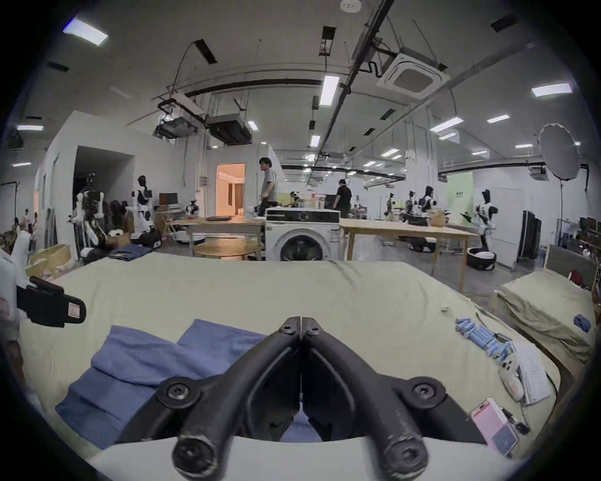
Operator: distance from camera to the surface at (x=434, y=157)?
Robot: 16.2 feet
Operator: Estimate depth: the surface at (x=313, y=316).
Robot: 1.6 feet
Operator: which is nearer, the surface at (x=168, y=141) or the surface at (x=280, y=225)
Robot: The surface at (x=280, y=225)
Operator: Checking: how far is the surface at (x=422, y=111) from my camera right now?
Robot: 15.0 feet
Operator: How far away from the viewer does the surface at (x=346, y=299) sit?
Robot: 1.9 feet
